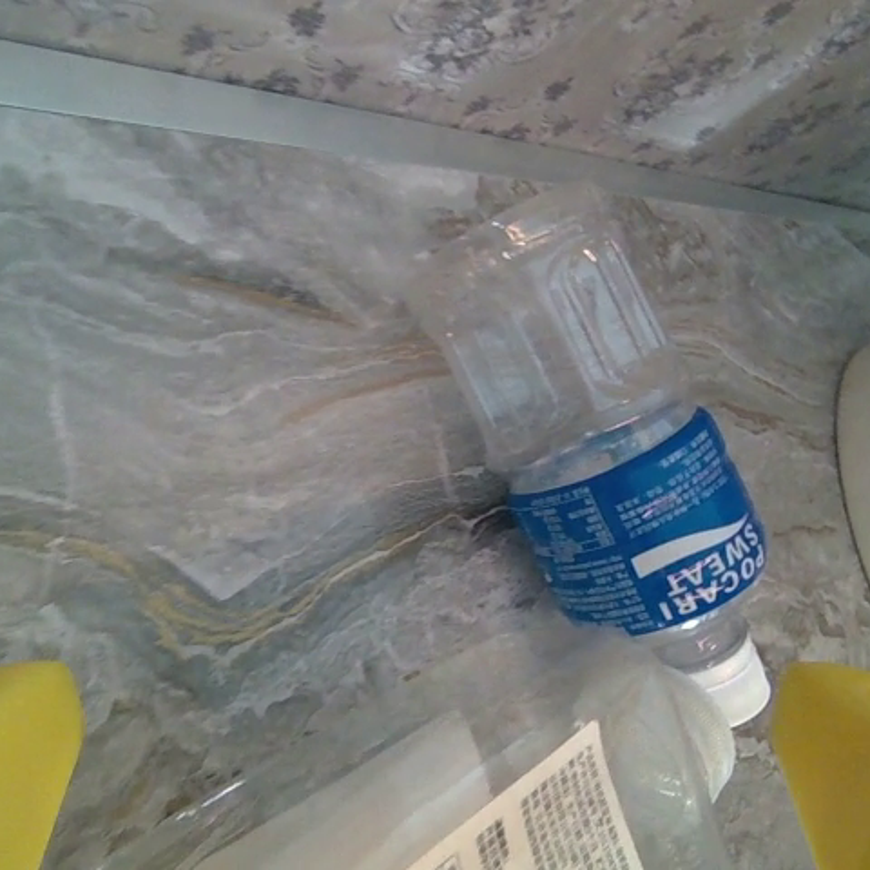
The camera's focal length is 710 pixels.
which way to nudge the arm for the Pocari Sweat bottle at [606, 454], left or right right
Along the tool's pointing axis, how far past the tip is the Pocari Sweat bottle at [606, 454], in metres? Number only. 0.097
